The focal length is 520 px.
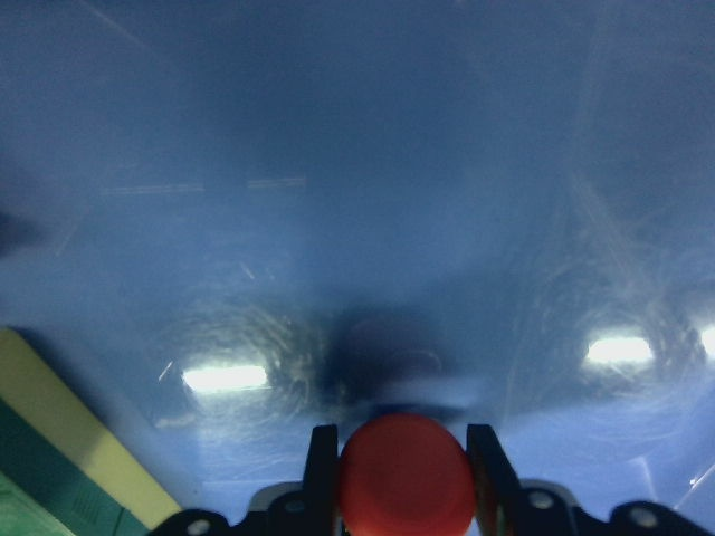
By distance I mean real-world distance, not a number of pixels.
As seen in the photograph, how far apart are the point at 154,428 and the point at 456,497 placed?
0.309 ft

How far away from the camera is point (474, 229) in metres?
0.111

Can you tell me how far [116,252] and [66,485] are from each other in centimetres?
7.2

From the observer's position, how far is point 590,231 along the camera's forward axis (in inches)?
4.43

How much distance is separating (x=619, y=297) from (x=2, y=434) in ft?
0.498

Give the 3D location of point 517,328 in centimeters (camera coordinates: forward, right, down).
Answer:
(13.3, 4.0, 1.6)

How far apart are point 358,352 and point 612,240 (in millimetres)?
68

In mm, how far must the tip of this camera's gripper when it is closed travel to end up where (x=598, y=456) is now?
74

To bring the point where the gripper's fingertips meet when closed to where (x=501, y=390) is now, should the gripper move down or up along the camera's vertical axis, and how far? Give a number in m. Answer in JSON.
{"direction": "up", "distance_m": 0.022}

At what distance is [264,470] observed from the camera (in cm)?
18.0

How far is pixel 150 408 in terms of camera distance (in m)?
0.153

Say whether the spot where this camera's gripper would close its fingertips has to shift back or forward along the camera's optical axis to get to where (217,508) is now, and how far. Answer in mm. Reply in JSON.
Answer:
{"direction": "forward", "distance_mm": 39}

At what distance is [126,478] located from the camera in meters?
0.167

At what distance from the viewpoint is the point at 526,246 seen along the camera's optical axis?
4.51 inches

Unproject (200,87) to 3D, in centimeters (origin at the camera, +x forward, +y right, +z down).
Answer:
(8.8, -2.8, -3.1)

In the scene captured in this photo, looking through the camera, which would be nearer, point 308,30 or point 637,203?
point 308,30

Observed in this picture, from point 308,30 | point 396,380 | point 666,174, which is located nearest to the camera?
point 308,30

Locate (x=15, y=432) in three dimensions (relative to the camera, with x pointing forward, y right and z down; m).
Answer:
(0.125, -0.084, 0.040)

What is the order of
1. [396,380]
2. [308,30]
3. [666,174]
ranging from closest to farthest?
[308,30], [666,174], [396,380]

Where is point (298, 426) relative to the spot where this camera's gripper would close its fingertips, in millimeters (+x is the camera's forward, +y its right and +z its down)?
(2, -32, -9)

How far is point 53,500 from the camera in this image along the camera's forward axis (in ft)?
0.438

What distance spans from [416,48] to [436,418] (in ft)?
0.373

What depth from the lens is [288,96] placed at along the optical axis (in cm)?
9.0

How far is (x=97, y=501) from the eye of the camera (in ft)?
0.496

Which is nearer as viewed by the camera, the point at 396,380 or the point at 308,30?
the point at 308,30

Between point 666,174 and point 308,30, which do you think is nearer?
point 308,30

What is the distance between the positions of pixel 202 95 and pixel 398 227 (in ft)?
0.151
